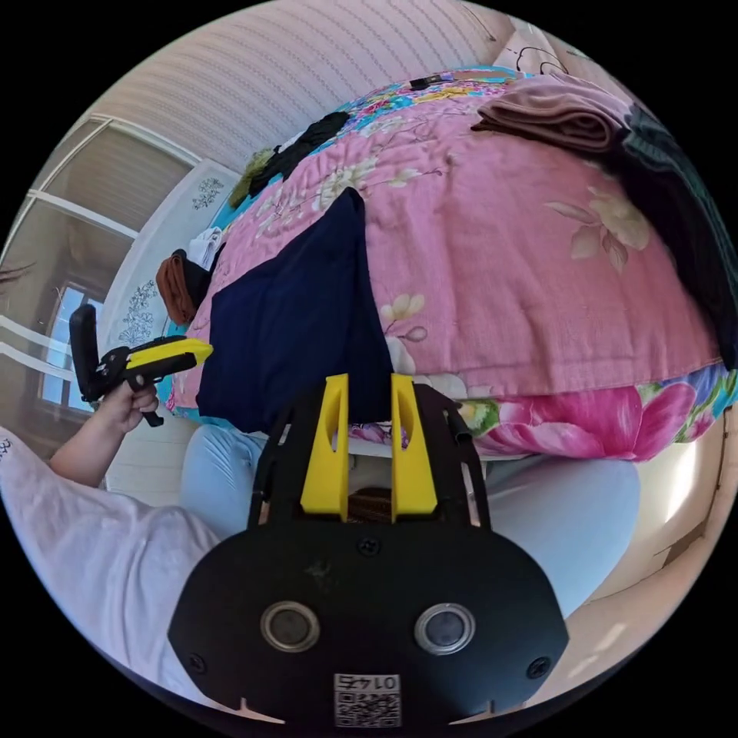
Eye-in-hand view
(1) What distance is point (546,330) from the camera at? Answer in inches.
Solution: 4.4 in
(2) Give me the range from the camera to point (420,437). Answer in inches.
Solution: 3.2 in
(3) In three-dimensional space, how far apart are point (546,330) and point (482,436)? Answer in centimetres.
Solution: 8.6 cm
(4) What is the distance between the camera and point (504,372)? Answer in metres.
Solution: 0.137 m
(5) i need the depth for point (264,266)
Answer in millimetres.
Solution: 323 mm
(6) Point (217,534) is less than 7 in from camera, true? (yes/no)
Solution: no
